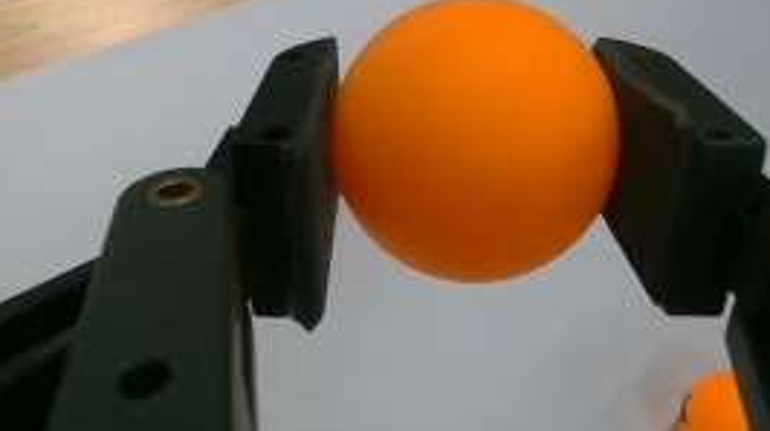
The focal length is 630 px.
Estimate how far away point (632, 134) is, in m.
0.097
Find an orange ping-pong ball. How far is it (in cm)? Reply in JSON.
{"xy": [473, 114], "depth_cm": 9.0}
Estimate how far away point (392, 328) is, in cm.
23.9
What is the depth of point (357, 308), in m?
0.242
